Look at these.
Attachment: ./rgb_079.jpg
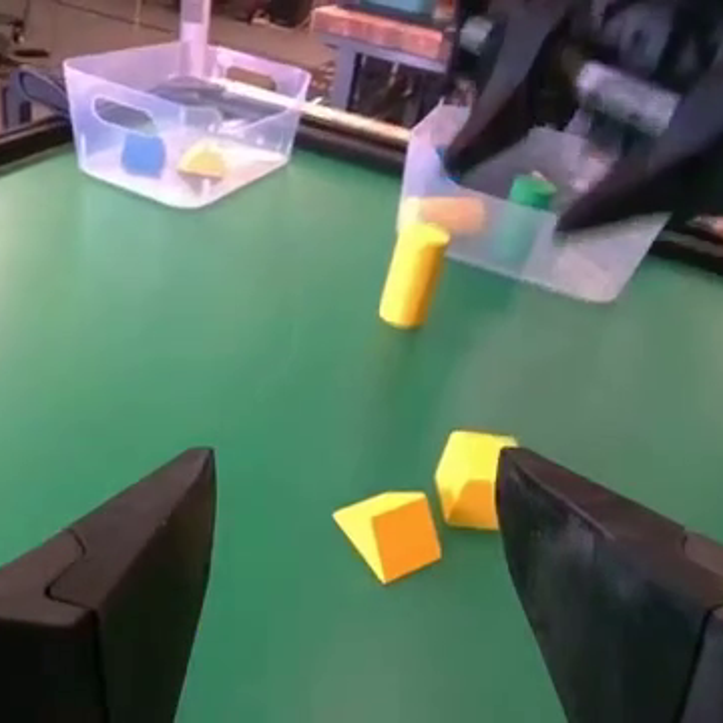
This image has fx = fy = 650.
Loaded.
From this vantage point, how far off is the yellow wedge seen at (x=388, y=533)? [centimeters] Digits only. 26.2
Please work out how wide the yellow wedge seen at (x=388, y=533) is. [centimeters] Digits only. 3.4
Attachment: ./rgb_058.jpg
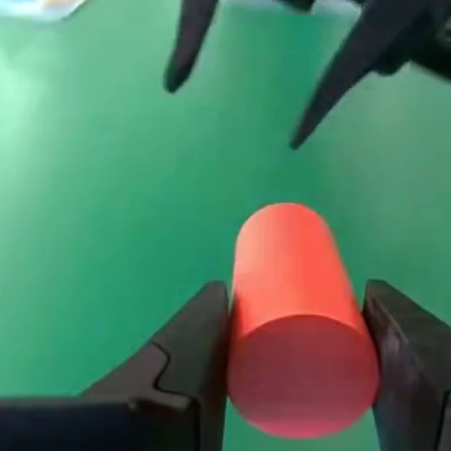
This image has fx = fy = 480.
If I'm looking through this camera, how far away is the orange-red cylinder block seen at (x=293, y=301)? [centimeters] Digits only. 8.9
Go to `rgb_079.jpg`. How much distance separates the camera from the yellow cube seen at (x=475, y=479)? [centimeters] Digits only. 27.4
